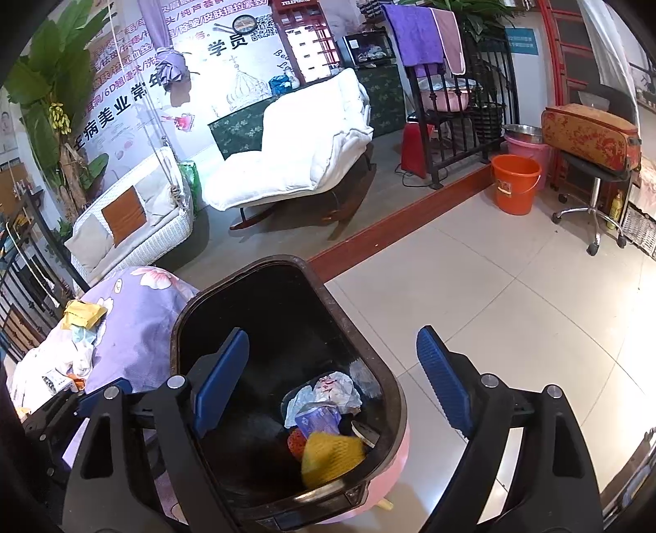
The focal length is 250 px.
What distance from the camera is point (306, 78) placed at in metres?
2.03

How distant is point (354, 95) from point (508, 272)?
131.6 cm

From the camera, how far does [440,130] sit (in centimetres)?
107.3

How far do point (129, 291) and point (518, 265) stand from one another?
1250 mm

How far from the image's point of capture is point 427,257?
1069mm

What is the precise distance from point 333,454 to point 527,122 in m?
2.10

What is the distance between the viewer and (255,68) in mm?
1851

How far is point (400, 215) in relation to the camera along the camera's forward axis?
3.813ft

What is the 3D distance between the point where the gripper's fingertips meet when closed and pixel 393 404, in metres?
0.08

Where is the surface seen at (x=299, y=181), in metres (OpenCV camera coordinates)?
(-0.138, -0.344, 0.992)

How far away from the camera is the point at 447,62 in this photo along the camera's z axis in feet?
2.73

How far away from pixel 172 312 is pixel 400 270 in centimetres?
90.9

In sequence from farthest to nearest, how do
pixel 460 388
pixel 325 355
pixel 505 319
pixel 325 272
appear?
pixel 325 272 → pixel 505 319 → pixel 325 355 → pixel 460 388

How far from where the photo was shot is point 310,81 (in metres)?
2.03

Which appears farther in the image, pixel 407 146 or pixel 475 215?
pixel 407 146

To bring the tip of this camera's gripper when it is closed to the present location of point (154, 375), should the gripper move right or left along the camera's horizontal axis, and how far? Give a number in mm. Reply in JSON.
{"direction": "left", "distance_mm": 206}

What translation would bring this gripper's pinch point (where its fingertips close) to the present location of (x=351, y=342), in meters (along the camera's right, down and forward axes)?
(0.014, 0.029, 0.078)

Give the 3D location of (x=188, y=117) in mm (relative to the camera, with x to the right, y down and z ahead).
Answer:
(-1406, -1433, 1847)

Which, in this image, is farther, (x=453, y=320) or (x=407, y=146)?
(x=407, y=146)

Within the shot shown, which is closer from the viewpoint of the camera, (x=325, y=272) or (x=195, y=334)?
(x=195, y=334)

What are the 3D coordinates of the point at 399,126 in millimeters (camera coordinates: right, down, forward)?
(686, -1446, 2286)

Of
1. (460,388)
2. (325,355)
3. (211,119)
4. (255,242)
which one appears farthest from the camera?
(211,119)

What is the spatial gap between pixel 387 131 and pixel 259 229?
5.651 feet

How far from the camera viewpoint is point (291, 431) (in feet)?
1.36

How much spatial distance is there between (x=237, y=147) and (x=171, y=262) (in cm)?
108.4

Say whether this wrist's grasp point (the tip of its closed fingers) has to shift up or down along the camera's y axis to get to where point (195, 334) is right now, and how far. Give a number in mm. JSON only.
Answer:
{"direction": "down", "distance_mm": 60}

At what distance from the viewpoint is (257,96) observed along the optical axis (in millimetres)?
2030
